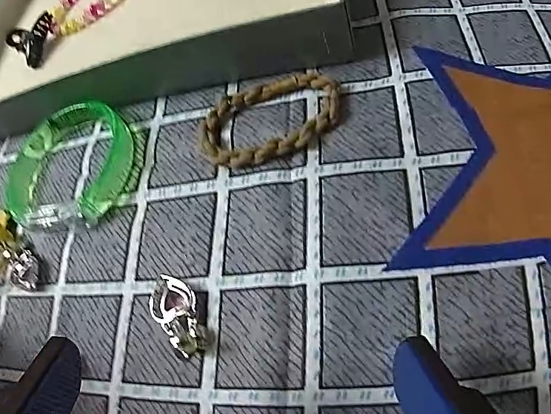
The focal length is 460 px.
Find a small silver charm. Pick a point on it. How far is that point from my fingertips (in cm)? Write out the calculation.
Where the fingertips would meet: pixel (238, 349), depth ≈ 12.9 cm
Small silver charm: pixel (175, 303), depth ≈ 17.2 cm
Forward = object depth − fingertip depth = 17.2 − 12.9 = 4.3 cm
Right of the fingertips ≈ -2.4 cm
Down from the fingertips ≈ -0.6 cm
Distance = √(forward² + right² + down²) = √(4.3² + (-2.4)² + (-0.6)²) = 5.0 cm
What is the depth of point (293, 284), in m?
0.163
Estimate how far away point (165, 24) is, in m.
0.253
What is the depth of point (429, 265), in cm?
14.7
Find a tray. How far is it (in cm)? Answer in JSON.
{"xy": [163, 18], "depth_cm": 25.7}
